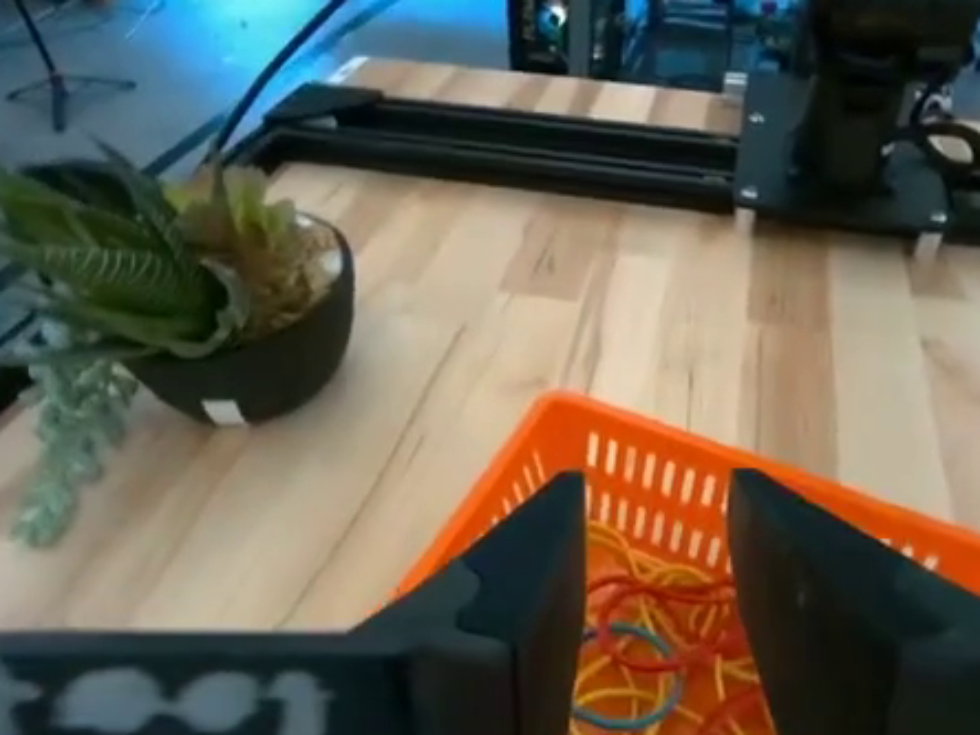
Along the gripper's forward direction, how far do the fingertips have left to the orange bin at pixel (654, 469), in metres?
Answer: It's 0.124 m.
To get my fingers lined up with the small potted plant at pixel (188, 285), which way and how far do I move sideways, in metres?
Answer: Just about 0.152 m to the left.
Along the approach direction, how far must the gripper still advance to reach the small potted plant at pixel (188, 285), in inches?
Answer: That'd be 5.6 in.
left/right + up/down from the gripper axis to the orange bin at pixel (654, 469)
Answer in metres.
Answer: It's 0.009 m to the right and 0.058 m down.
